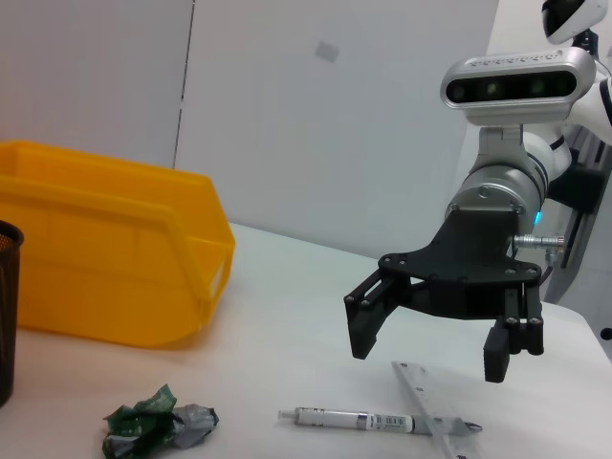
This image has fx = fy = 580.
> camera to the pen located at column 373, row 419 distance pls
Reply in plain English.
About 0.407 metres from the camera.
> How much more distant from the viewpoint is the point at column 288, row 275 than the bin located at column 106, row 269? Reply in plain English.
by 0.253 metres
> Which sits in front relative to the camera, the point at column 512, row 427 or the point at column 213, row 134? Reply in plain English.
That would be the point at column 512, row 427.
> How far is the point at column 110, row 162 to the bin located at column 106, row 269? Reply in plain English.
It comes to 0.143 metres.
> Please report the distance between the lens and the point at column 501, row 267. Reply in plain English.
Roughly 0.334 metres from the viewpoint.
